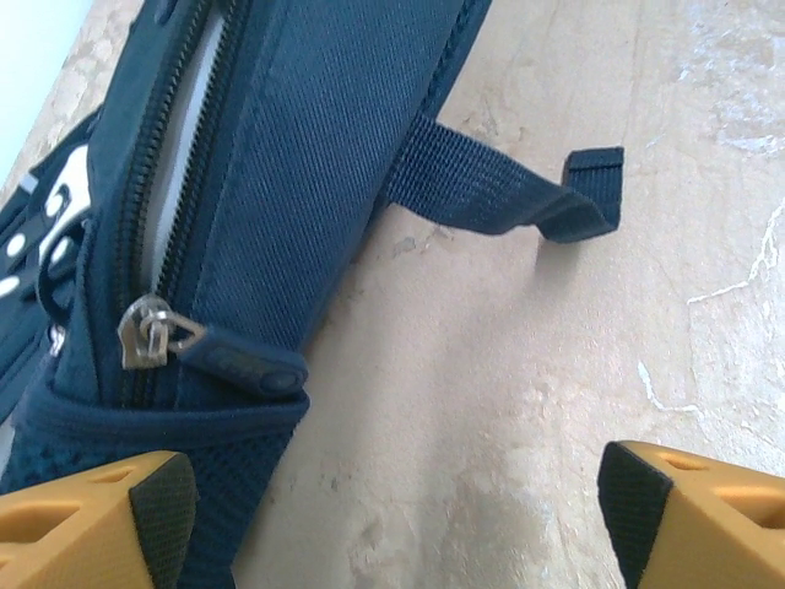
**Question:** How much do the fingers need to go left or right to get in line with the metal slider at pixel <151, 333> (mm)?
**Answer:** 57 millimetres left

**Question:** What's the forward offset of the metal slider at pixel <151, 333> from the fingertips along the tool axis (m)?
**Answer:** 0.028 metres

